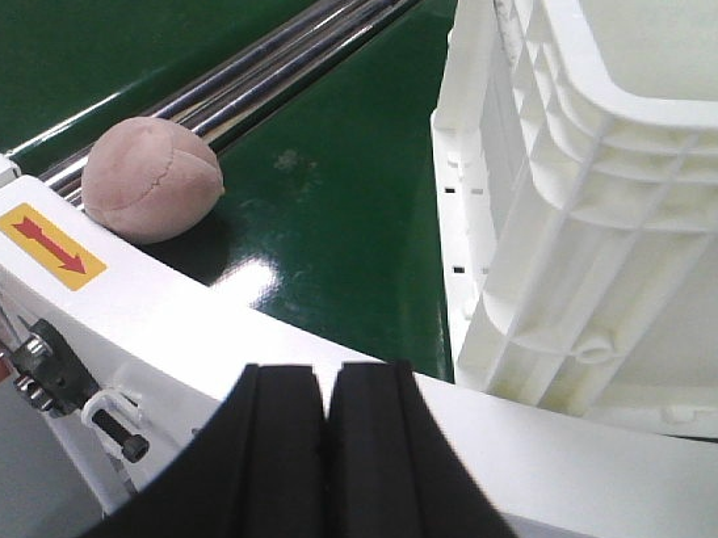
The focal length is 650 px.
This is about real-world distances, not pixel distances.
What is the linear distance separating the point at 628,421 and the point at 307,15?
1.534ft

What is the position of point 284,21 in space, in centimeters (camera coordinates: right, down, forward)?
(-7.5, -24.7, 63.7)

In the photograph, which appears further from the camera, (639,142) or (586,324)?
(586,324)

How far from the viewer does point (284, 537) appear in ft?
0.242

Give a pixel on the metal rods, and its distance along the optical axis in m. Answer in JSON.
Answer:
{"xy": [289, 51], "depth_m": 0.597}

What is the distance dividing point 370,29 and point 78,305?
15.86 inches

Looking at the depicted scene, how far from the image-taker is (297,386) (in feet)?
0.336

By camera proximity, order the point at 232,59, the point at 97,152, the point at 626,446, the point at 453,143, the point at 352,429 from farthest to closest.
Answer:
the point at 232,59, the point at 453,143, the point at 97,152, the point at 626,446, the point at 352,429

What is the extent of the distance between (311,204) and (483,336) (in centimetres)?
19.2

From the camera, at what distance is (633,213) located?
242mm

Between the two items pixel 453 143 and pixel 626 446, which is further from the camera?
pixel 453 143

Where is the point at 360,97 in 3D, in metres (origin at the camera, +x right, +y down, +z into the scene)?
(0.001, -0.150, 0.561)

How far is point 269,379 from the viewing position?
0.104 m

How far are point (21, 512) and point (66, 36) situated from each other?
2.722 feet

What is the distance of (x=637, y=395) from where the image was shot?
358mm

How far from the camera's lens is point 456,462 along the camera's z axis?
8.8 centimetres

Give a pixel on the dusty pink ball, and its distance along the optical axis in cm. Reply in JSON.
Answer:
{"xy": [155, 177], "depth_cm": 39.0}

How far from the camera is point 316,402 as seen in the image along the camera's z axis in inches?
3.88

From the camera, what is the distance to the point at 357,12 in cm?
63.7
